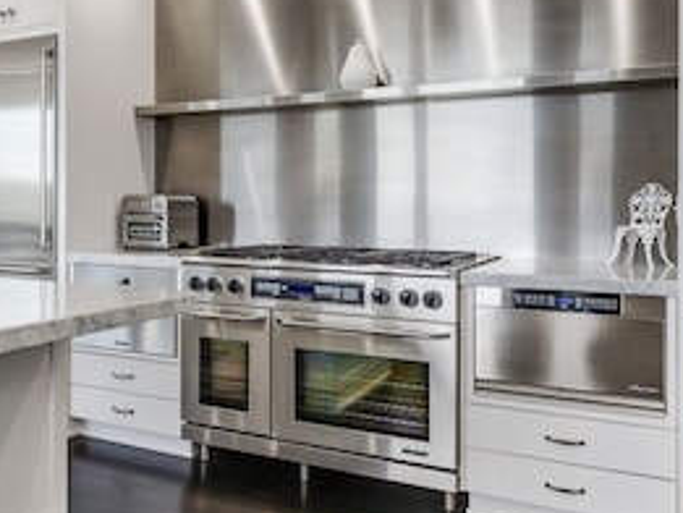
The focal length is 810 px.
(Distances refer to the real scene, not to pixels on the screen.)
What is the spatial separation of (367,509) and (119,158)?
7.03 ft

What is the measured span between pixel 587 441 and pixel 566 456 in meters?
0.10

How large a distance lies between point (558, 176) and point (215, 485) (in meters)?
2.00

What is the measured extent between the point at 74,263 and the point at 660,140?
266 centimetres

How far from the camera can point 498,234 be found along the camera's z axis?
12.6ft

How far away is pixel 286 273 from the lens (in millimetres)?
3444

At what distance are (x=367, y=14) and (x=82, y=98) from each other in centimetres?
147

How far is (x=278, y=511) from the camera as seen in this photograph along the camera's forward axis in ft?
10.4

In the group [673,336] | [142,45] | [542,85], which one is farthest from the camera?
[142,45]

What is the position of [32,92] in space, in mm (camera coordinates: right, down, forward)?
(-1536, -813, 3785)

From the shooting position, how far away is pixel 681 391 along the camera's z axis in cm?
286

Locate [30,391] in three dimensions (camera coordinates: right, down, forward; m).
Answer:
(-0.90, 0.39, 2.23)

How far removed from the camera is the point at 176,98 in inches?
171

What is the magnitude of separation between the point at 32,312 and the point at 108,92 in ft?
8.36

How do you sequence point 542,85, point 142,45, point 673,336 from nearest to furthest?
point 673,336 < point 542,85 < point 142,45

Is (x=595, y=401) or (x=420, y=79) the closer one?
(x=595, y=401)

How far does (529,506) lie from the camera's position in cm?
315

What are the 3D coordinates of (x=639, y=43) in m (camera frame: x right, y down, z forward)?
(1.22, -0.90, 3.54)

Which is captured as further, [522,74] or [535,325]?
[522,74]

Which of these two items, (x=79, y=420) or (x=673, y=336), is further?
(x=79, y=420)

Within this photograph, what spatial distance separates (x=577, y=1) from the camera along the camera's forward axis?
3.62 m

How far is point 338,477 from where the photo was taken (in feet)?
11.8

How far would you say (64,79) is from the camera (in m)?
3.72
